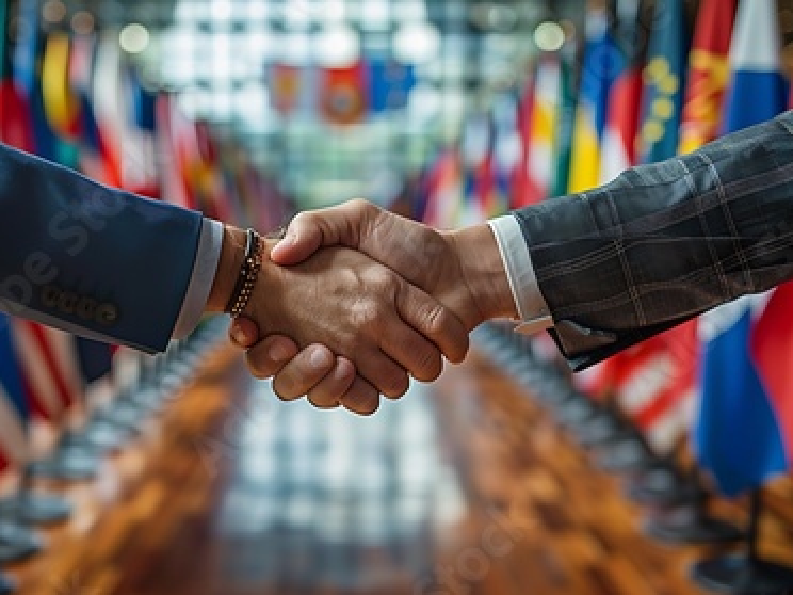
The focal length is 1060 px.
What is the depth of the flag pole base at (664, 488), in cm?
356.8
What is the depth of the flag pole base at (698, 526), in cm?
311.7
